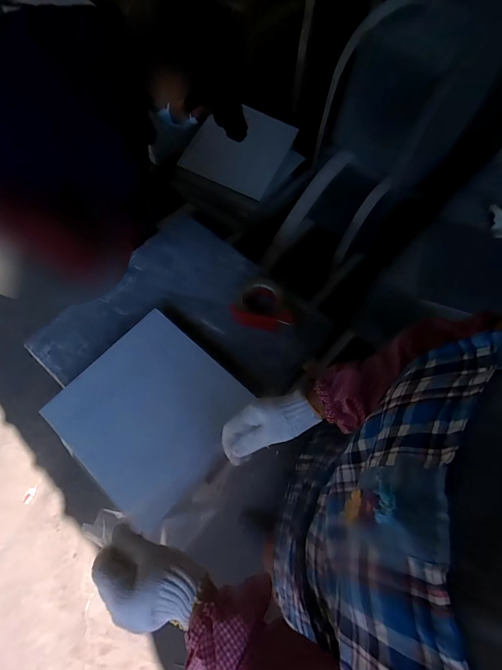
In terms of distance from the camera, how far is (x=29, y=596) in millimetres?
1095

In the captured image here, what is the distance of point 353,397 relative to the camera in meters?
0.407

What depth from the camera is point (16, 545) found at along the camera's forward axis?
1.146m

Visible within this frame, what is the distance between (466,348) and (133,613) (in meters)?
0.405

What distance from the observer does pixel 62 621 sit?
1041mm

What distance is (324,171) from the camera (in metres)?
1.218

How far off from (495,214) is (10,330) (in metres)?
1.964

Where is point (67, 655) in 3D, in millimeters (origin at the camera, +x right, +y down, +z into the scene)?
(-564, 982, 1027)

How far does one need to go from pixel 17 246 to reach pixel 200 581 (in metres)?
1.471

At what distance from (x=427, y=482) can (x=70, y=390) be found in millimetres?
684

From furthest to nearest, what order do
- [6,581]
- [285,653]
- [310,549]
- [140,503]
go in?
[6,581] > [140,503] > [310,549] > [285,653]

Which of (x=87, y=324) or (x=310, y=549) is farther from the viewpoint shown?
(x=87, y=324)

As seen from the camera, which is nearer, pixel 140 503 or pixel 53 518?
pixel 140 503

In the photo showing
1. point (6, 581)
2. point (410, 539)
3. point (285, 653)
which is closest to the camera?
point (410, 539)

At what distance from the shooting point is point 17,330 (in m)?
1.468

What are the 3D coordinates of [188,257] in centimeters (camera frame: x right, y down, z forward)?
(-15.9, -20.0, 85.9)

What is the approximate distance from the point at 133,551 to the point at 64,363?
1.667ft

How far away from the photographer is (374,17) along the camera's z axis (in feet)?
3.641

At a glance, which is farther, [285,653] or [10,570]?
[10,570]

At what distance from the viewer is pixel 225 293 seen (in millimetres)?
835

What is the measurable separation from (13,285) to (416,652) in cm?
136.2

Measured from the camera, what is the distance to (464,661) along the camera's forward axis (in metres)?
0.151

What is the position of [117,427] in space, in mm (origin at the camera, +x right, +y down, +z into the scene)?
(-287, 200, 722)
